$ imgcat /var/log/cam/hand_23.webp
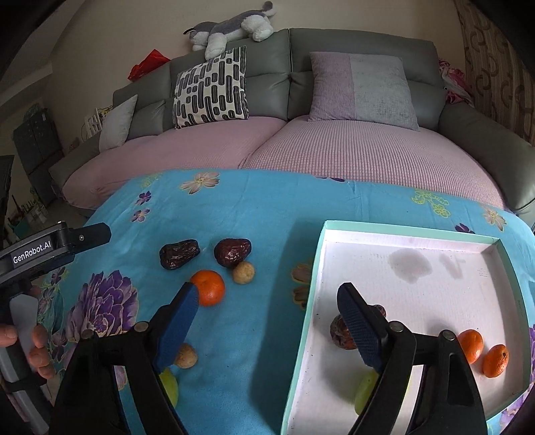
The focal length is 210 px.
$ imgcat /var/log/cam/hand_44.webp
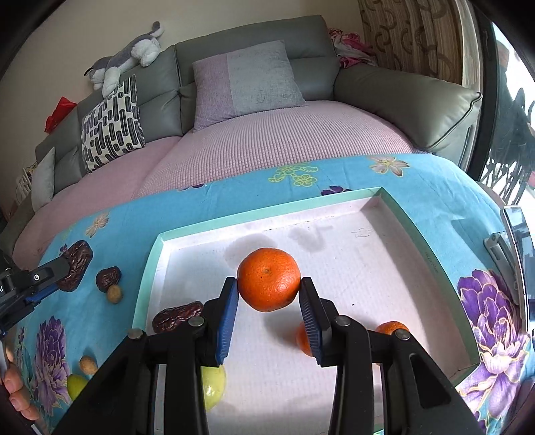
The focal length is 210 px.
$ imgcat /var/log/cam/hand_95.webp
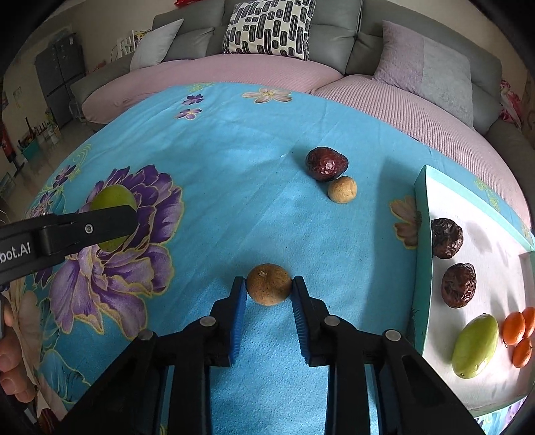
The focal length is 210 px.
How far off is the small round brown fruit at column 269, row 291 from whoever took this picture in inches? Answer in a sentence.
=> The depth is 4.3 in.
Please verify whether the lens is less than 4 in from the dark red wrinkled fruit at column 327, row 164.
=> No.
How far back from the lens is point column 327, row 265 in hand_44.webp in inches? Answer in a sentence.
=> That's 7.6 in.
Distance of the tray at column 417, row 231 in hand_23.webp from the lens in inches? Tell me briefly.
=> 7.6 in or so.
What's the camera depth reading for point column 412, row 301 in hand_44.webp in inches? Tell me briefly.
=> About 5.7 in.
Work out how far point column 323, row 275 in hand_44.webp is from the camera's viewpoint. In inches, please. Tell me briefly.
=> 7.4 in, roughly.
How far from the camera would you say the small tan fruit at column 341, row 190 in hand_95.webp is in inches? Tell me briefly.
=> Looks like 6.2 in.
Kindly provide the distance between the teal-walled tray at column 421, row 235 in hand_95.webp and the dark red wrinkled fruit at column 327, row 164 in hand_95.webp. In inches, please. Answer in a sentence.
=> It's about 4.0 in.
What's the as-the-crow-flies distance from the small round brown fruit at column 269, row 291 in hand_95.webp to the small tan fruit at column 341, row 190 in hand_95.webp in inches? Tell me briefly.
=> About 4.0 in.
